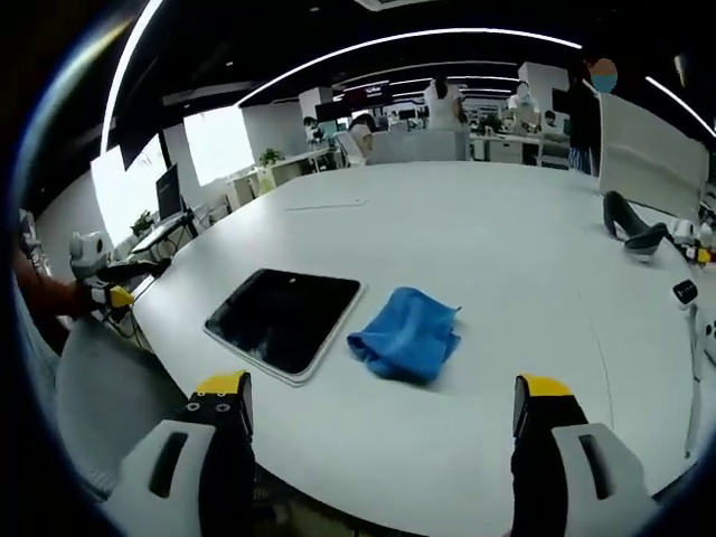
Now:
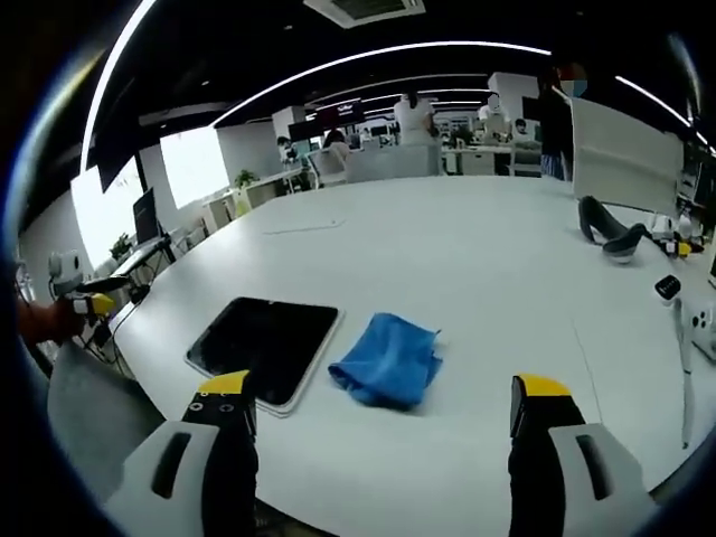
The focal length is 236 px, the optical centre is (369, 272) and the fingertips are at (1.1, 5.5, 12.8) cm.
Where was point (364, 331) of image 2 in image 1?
[384, 305]
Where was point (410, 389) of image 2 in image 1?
[427, 364]
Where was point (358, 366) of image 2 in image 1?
[377, 337]
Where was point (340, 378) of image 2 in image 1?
[358, 349]
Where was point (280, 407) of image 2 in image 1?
[295, 376]
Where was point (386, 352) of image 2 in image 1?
[404, 326]
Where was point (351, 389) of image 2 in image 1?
[368, 361]
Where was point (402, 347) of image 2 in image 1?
[420, 322]
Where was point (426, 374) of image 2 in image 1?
[444, 349]
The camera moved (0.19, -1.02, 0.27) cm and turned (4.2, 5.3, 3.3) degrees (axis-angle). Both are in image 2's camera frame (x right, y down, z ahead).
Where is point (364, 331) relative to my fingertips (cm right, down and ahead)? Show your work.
Match in image 1: (384, 305)
Lens distortion: small
Without the rotation = (384, 305) rotated by (-4.2, -5.3, -3.3) degrees = (365, 322)
Disparity in y = 322 − 331 = -9 px, too small to triangulate
Depth by eye ≈ 28.1 cm
Right of the camera ≈ -0.7 cm
Down from the camera ≈ 7.3 cm
Offset = (right, down, depth) − fingertips = (-0.7, 7.3, 28.1) − (1.1, 5.5, 12.8) = (-1.8, 1.8, 15.3) cm
Between the fingers? no
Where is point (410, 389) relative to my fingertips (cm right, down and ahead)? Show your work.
Match in image 1: (427, 364)
Lens distortion: small
Without the rotation = (427, 364) rotated by (-4.2, -5.3, -3.3) degrees = (411, 380)
Disparity in y = 380 − 389 = -9 px, too small to triangulate
Depth by eye ≈ 18.0 cm
Right of the camera ≈ 3.4 cm
Down from the camera ≈ 10.0 cm
Offset = (right, down, depth) − fingertips = (3.4, 10.0, 18.0) − (1.1, 5.5, 12.8) = (2.3, 4.5, 5.2) cm
Between the fingers? no
